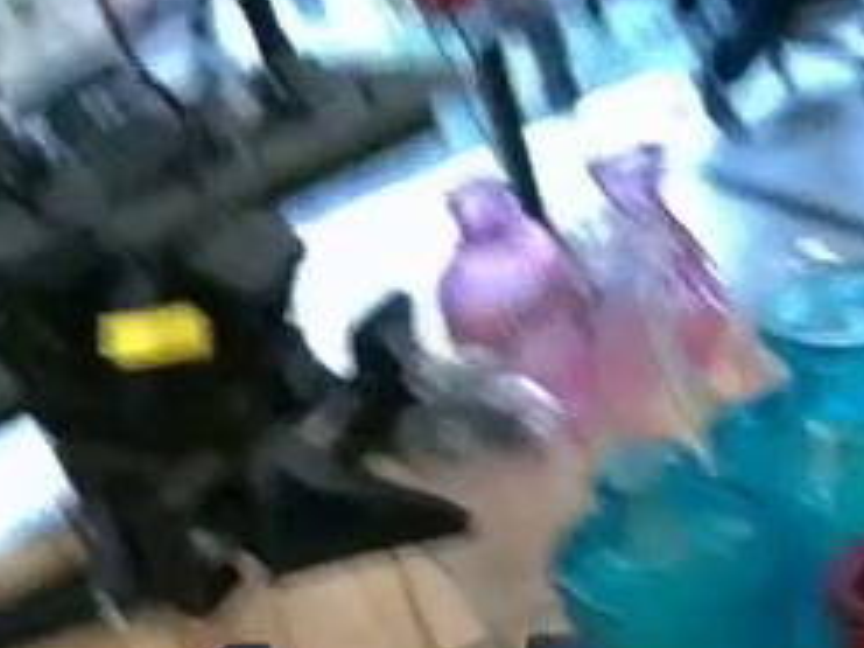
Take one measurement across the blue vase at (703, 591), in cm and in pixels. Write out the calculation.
True size: about 6.1 cm
Edge pixels: (583, 523), (787, 638)
Size in pixels = sqrt((787 - 583)^2 + (638 - 523)^2) = 234 px
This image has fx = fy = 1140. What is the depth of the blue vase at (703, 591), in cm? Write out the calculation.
Depth = focal length * true size / size in pixels = 1140 * 6.1 / 234 = 29.7 cm
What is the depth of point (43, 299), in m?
0.424
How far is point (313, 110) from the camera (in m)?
1.224
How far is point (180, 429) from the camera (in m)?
0.446
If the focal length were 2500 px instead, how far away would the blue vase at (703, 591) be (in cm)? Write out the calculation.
Depth = focal length * true size / size in pixels = 2500 * 6.1 / 234 = 65.2 cm
